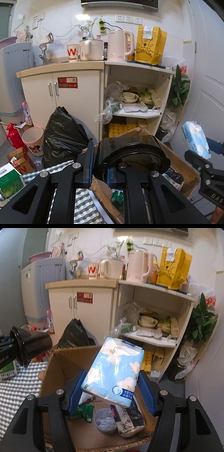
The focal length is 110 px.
- sensor-to-black rubbish bag located at column 62, row 134 distance: 68cm
- camera depth of point column 132, row 118: 116cm
- direct distance the black rubbish bag located at column 62, row 134–the cupboard located at column 68, row 96: 27cm
- closer: point column 184, row 130 or the red flask located at column 12, row 136: point column 184, row 130
- the cupboard located at column 68, row 96 depth value: 69cm
- the red flask located at column 12, row 136 to point column 50, row 158 dist: 46cm
- camera range to the black cup located at column 130, row 153: 8cm
